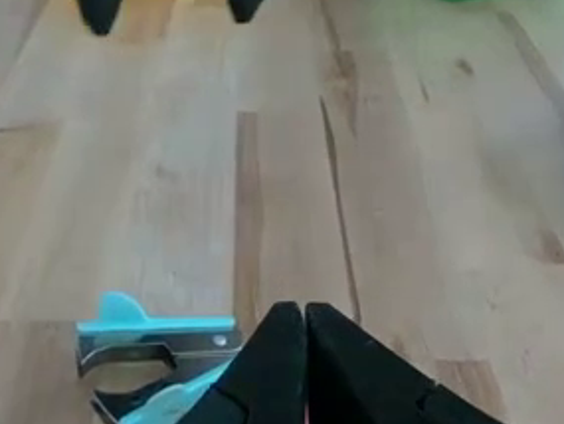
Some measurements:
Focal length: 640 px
The additional distance from the camera to point x=204, y=119, beyond point x=521, y=409, is 12.2 centimetres.
Measured from the camera, the closer of point x=224, y=216 and point x=129, y=123 is point x=224, y=216.
In this image, the depth of point x=105, y=64 is roughly 37.1 centimetres.
Straight-line distance, point x=204, y=119 to point x=386, y=153: 9.3 centimetres.
Measured point to point, point x=105, y=64 and point x=359, y=189 are 17.7 centimetres apart.
Measured point to point, point x=224, y=216 and point x=129, y=123 are 8.8 centimetres apart.
Along the camera's viewing axis, point x=359, y=189 is 28.7 centimetres out.
